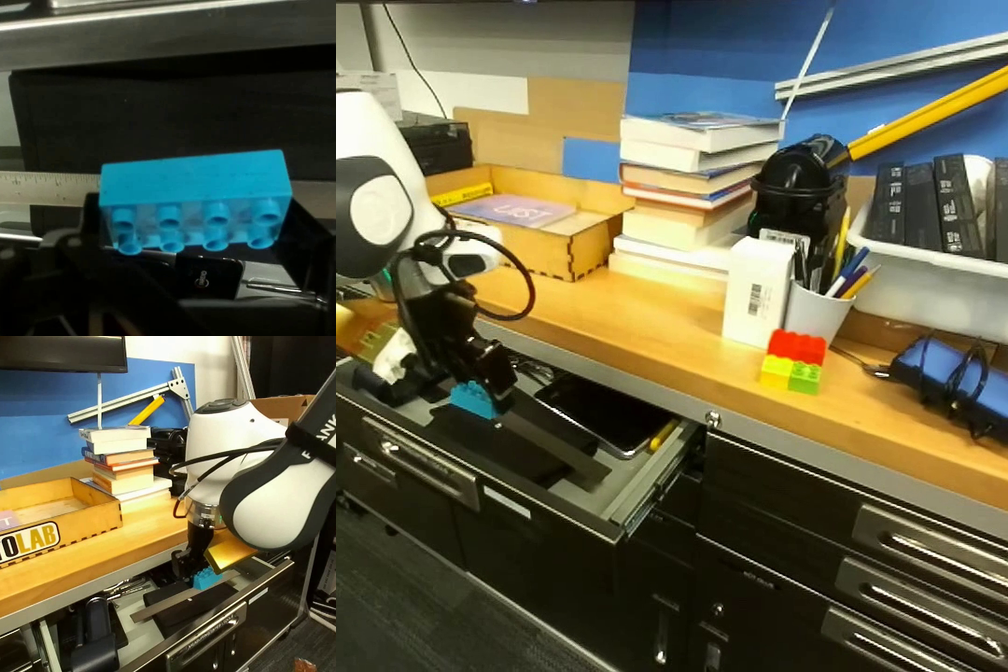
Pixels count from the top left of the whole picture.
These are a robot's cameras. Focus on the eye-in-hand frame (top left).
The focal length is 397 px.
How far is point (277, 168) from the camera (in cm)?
14.2
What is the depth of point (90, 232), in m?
0.127
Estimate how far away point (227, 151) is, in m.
0.222
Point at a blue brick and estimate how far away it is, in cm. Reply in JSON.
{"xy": [195, 178], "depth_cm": 14.3}
